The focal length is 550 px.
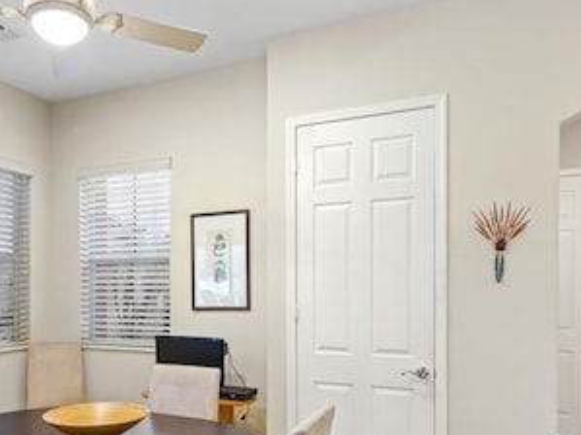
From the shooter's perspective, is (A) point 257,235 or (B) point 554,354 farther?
(A) point 257,235

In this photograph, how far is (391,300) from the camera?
130 inches

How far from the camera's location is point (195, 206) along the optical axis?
4.12m

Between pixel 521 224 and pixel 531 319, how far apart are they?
19.7 inches

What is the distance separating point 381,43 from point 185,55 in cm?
129

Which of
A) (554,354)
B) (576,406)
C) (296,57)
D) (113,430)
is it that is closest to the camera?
(113,430)

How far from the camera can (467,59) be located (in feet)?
11.0

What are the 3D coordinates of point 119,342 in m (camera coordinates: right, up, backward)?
(-1.40, -1.02, -4.22)

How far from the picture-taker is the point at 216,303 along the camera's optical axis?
3963mm

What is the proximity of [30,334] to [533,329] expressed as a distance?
3595 mm

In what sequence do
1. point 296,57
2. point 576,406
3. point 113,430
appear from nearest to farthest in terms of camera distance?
point 113,430 < point 296,57 < point 576,406

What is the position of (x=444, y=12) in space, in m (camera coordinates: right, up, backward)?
(0.81, 1.11, -3.41)

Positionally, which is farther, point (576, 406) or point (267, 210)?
point (576, 406)

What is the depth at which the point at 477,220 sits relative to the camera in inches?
126

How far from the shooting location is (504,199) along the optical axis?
3.18 meters

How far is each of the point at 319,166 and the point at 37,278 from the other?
2.55 m

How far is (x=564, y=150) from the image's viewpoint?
5.53 m

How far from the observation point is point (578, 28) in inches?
126

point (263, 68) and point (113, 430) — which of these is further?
point (263, 68)

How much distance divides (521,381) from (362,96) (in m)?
1.82

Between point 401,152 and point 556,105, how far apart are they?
773 millimetres

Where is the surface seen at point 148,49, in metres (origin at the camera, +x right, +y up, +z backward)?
(-0.98, 1.12, -3.76)

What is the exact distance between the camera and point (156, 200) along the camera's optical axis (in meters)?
4.28
